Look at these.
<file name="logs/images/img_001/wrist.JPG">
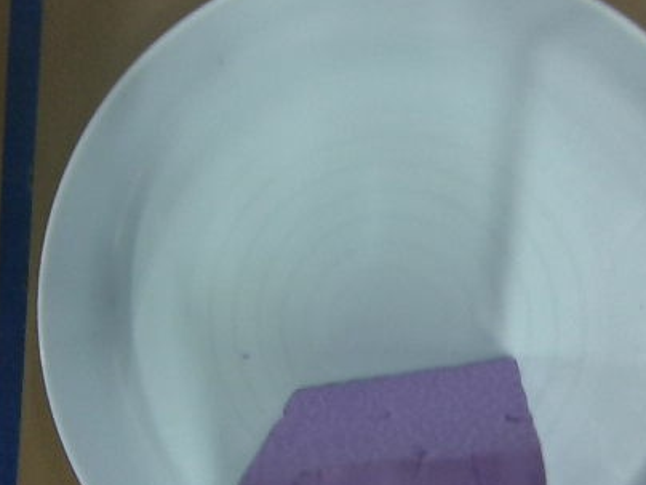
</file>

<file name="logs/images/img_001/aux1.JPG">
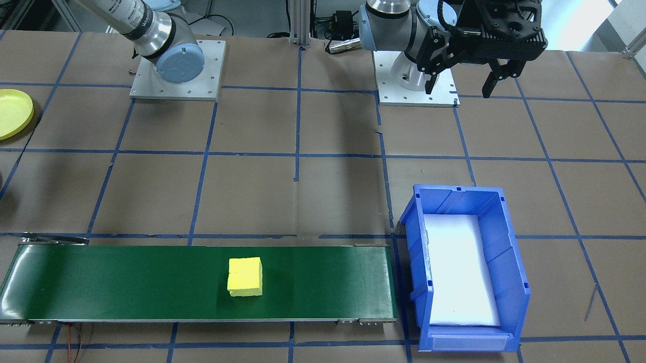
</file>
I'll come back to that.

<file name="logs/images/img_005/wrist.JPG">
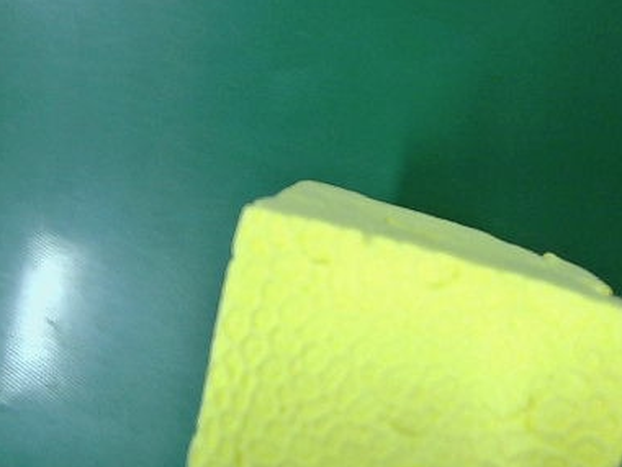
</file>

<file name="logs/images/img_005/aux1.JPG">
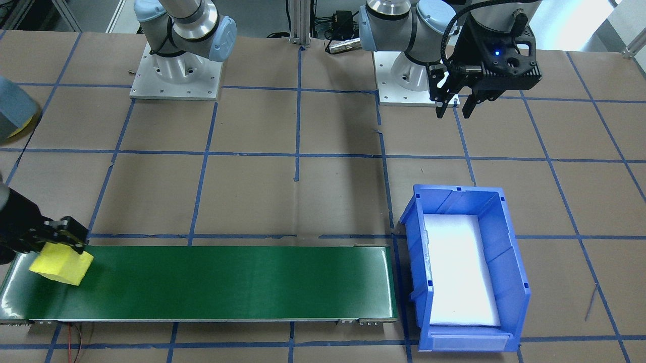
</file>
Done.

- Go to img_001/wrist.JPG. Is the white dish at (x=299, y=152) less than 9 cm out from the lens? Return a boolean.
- False
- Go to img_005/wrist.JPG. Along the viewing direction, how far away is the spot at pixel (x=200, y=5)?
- It's 19.8 cm away.
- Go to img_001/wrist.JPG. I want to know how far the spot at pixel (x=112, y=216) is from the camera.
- Approximately 21.2 cm.
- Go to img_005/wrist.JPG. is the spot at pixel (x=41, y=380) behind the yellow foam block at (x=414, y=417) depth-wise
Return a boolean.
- True
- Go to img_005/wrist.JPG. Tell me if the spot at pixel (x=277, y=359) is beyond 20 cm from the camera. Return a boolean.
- False
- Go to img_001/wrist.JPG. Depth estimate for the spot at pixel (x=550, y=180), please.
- The spot at pixel (x=550, y=180) sits about 19.5 cm away.
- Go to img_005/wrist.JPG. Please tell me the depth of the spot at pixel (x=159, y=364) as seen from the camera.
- About 20.7 cm from the camera.
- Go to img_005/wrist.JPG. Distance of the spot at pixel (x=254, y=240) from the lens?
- Estimated at 11.5 cm.
